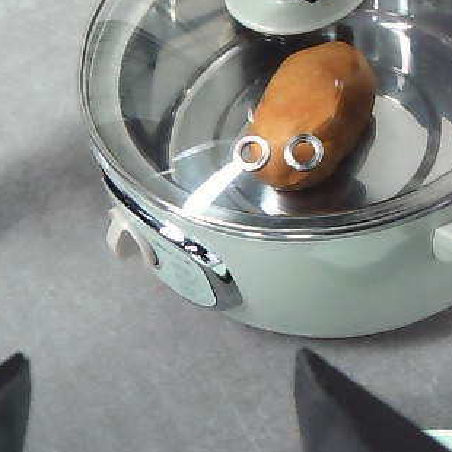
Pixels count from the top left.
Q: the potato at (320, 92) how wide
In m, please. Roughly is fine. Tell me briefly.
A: A gripper closing on the potato at (320, 92) needs an opening of about 0.06 m.
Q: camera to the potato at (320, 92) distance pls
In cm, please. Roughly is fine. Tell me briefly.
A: From the lens, the potato at (320, 92) is about 35 cm away.
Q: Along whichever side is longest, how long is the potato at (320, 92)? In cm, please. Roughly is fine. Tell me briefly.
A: From one end to the other, the potato at (320, 92) is roughly 9 cm.
